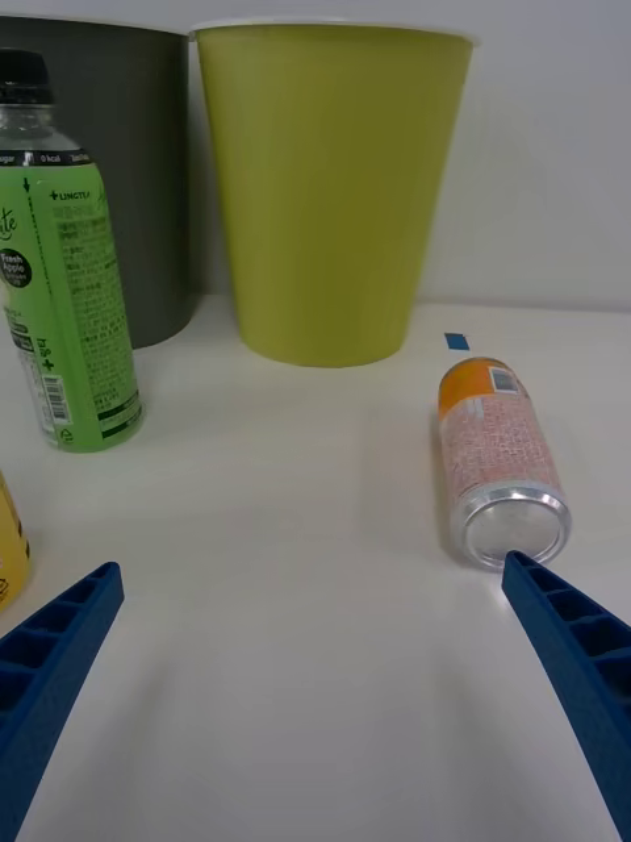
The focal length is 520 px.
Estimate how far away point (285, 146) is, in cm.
33.4
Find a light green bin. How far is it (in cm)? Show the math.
Location: (329, 171)
Edge pixels: (327, 365), (334, 24)
Span in the image = sqrt((334 - 327)^2 + (365 - 24)^2) = 341 px
Actual span ≈ 22.4 cm
Depth = focal length * actual span / span in the image = 520 * 22.4 / 341 = 34.2 cm
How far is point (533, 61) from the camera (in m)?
0.450
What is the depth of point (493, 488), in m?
0.228
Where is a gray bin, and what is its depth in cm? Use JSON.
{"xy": [130, 100], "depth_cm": 34.7}
